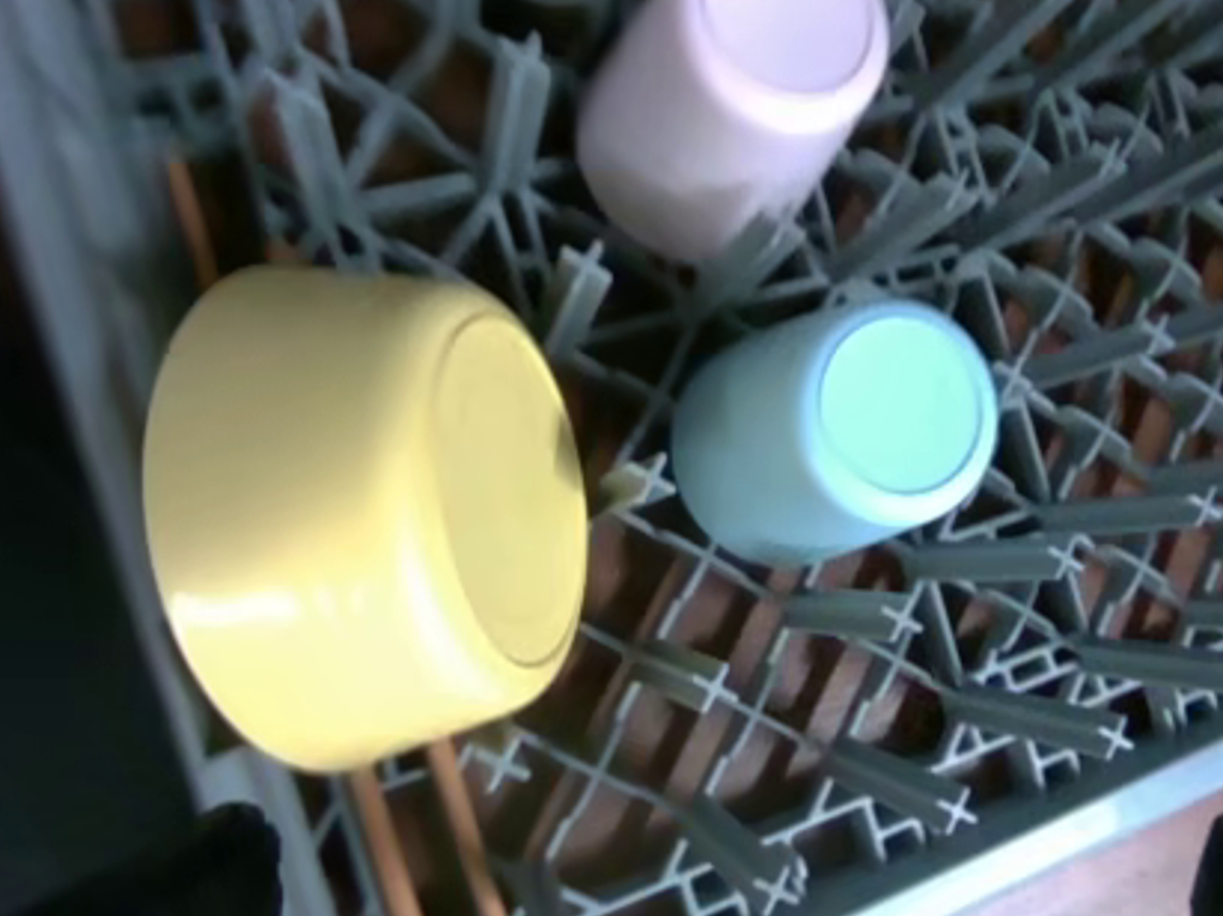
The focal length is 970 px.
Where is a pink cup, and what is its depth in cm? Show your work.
Pixel: (727, 96)
Edges: (629, 24), (832, 159)
Apparent span = √((832 - 629)² + (159 - 24)²) = 244 px
True span ≈ 6.3 cm
Distance from the camera = focal length · true span / apparent span = 970 · 6.3 / 244 = 25.0 cm
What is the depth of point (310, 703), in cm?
19.0
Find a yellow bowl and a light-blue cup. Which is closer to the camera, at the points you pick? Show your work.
Yellow bowl: at (358, 510), depth ≈ 17.5 cm
Light-blue cup: at (837, 429), depth ≈ 23.4 cm
Depths: 17.5 < 23.4
Answer: yellow bowl
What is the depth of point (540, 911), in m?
0.272
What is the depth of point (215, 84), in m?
0.285
